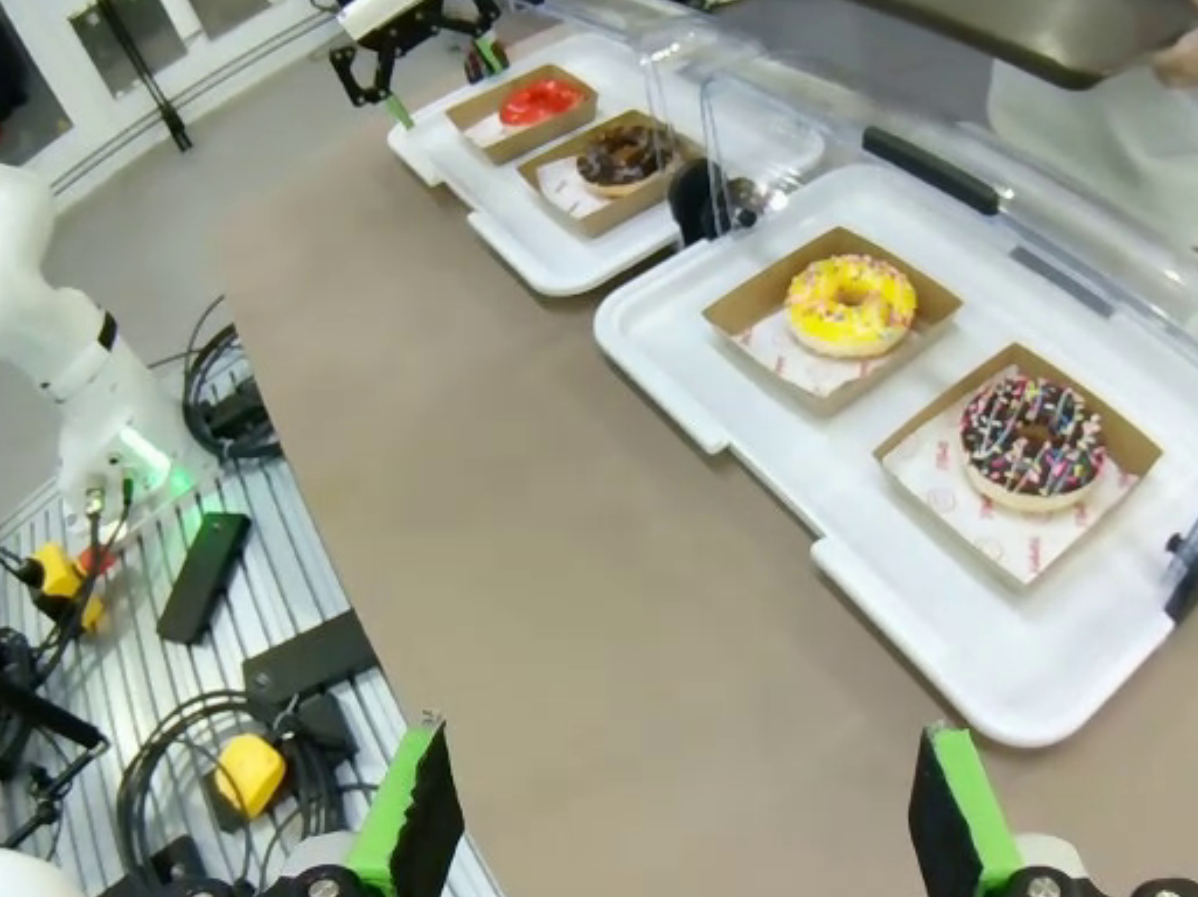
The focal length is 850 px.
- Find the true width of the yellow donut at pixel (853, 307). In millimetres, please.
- I'd say 91 millimetres.
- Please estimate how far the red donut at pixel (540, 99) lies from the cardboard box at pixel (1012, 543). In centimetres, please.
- Approximately 68.7 centimetres.
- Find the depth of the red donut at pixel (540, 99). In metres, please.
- 0.850 metres from the camera.
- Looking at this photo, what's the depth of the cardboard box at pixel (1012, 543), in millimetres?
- It's about 478 millimetres away.
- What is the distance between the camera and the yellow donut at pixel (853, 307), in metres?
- 0.580 metres, roughly.
